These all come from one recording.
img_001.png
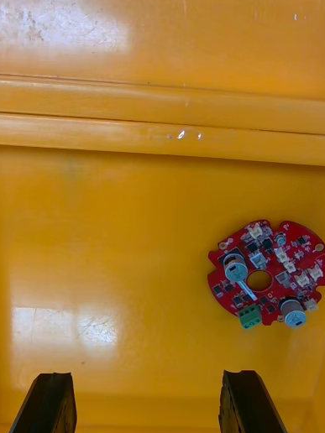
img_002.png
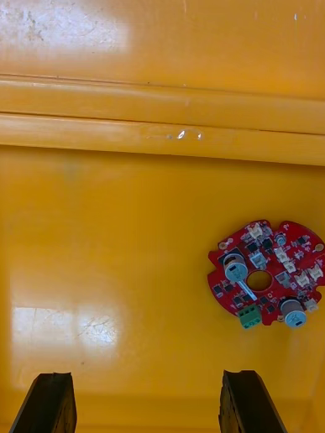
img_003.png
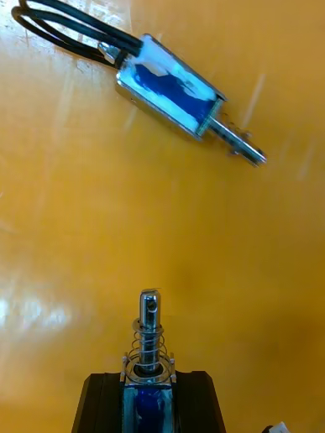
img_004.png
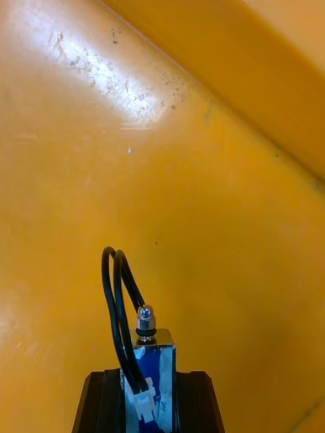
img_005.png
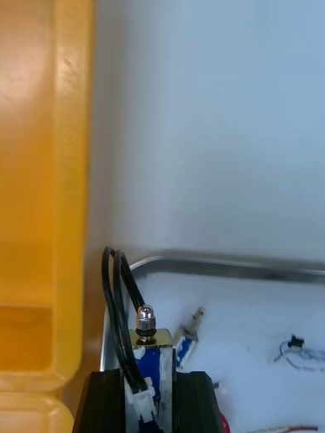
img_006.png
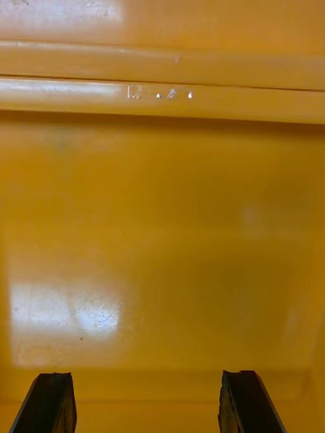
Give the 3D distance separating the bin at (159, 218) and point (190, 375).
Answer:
Roughly 16.2cm.
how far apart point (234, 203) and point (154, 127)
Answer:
Roughly 8.2cm.
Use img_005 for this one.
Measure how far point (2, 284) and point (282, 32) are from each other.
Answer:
Roughly 26.2cm.
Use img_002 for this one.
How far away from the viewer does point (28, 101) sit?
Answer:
Roughly 15.5cm.
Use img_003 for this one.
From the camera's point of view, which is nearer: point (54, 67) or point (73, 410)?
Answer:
Point (54, 67).
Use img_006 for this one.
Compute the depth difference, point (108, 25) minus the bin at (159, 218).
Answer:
Roughly -4.6cm.
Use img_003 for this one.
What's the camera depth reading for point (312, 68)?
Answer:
Roughly 10.9cm.
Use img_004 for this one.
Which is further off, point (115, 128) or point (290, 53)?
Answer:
Point (115, 128).
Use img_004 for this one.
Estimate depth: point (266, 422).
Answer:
Roughly 17.8cm.
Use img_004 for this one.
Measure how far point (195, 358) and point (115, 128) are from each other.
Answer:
Roughly 12.4cm.
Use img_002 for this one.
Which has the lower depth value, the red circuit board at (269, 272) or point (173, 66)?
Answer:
Point (173, 66).
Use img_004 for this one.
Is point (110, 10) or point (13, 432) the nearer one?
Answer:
Point (110, 10).
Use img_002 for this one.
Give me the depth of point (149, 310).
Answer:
Roughly 26.8cm.
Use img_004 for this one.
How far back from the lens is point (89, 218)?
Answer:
Roughly 16.0cm.
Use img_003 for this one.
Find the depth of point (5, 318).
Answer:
Roughly 13.1cm.
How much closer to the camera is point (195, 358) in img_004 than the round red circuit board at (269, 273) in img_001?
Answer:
8.6cm.
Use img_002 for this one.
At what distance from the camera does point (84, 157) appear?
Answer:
Roughly 22.6cm.
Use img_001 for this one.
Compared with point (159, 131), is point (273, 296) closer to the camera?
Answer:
No.
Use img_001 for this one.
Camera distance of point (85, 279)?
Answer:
Roughly 25.7cm.
